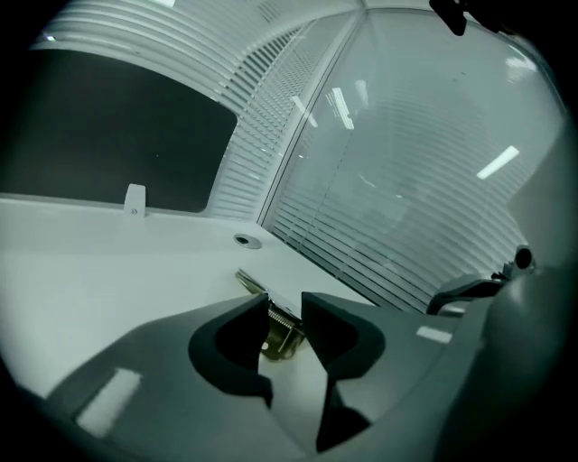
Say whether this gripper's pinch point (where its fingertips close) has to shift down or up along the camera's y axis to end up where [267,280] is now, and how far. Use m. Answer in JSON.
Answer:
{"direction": "down", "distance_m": 0.028}

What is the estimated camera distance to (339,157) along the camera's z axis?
1.240ft

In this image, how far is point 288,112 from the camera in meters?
0.370

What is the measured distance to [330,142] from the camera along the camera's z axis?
0.391 metres

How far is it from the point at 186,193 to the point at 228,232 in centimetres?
13.1

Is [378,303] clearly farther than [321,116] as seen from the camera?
No

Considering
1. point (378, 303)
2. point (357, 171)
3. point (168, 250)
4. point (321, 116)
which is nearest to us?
point (168, 250)

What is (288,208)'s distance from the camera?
0.482 meters

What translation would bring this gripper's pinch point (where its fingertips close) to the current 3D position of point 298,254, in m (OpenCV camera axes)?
(0.017, 0.012, 0.255)

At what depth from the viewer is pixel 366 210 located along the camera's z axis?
1.099ft

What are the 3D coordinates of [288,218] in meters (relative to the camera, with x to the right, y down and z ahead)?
(-0.003, -0.043, 0.481)

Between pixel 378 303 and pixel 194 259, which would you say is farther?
pixel 378 303

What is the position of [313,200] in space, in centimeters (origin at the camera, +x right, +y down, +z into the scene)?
(7.8, -9.6, 42.7)

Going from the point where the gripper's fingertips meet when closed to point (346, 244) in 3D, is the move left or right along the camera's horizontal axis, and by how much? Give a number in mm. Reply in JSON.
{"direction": "right", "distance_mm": 152}

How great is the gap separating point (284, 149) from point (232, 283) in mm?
440

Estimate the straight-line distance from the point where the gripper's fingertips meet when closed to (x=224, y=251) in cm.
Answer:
17.9

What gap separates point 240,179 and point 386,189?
40.8cm

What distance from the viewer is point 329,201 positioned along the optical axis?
396mm

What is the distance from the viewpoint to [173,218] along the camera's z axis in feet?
0.814

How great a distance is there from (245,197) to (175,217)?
214 millimetres

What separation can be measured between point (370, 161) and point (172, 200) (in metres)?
0.495

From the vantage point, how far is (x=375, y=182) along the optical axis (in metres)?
0.320

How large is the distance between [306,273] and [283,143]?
1.391ft

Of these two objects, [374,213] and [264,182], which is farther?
[264,182]

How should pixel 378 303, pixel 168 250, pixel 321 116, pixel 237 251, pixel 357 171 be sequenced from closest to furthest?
pixel 168 250 < pixel 237 251 < pixel 378 303 < pixel 357 171 < pixel 321 116

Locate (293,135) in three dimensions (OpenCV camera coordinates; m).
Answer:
(0.016, -0.329, 0.415)

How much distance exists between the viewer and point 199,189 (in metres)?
0.259
